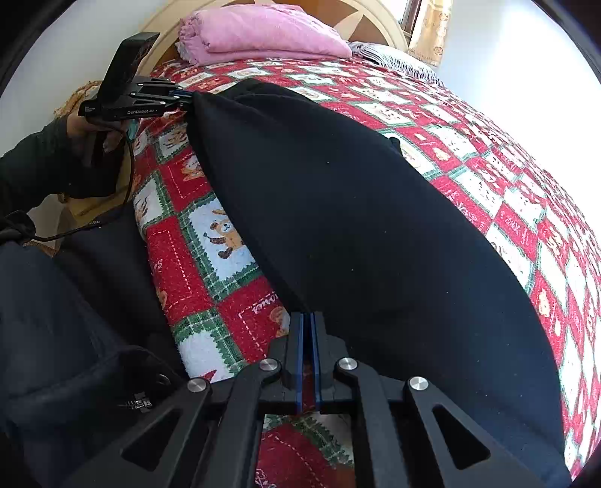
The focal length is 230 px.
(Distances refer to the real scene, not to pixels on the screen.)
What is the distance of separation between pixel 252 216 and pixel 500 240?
0.26m

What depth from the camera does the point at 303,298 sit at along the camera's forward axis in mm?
134

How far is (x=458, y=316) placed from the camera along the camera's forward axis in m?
0.11

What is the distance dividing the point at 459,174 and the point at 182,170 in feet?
1.12

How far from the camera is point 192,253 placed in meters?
0.15

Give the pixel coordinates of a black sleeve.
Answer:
[34,165]

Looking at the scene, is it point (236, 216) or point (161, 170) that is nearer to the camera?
point (236, 216)

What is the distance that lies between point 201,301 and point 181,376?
0.05 metres

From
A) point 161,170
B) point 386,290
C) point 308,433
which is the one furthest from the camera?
point 161,170

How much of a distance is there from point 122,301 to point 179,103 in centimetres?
24.6

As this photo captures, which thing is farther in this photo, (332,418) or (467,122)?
(467,122)

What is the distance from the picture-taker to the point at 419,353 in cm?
10.7

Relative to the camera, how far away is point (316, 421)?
100 millimetres

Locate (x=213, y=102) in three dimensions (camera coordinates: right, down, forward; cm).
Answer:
(-10.7, -18.7, 21.5)

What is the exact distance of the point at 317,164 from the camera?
167 mm

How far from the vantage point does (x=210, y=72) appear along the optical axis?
39.4 centimetres

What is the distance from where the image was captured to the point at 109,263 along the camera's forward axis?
0.14 meters

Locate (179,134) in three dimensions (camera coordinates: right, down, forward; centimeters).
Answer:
(-16.5, -16.6, 24.5)
